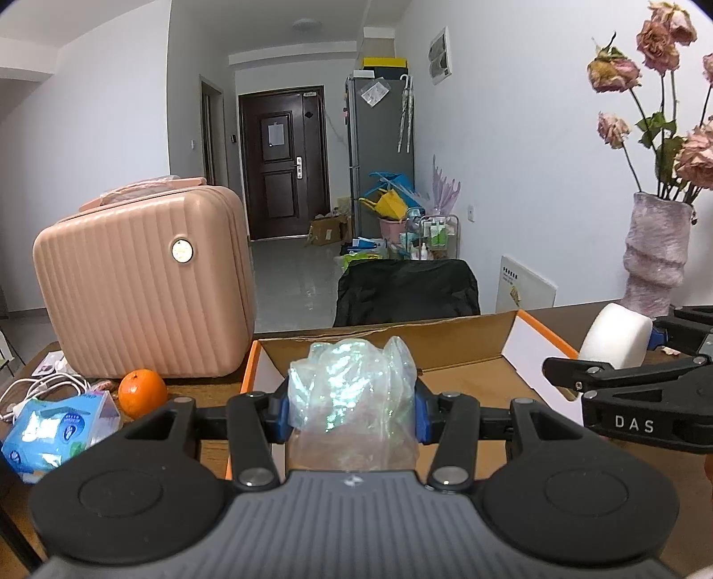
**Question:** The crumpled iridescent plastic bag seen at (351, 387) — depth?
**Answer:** 11.8 cm.

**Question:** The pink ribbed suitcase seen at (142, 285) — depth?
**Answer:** 32.2 cm.

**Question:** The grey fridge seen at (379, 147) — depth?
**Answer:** 262.7 cm.

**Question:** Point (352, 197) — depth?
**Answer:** 288.0 cm.

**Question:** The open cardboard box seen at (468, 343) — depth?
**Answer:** 39.2 cm.

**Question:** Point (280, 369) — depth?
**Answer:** 36.7 cm.

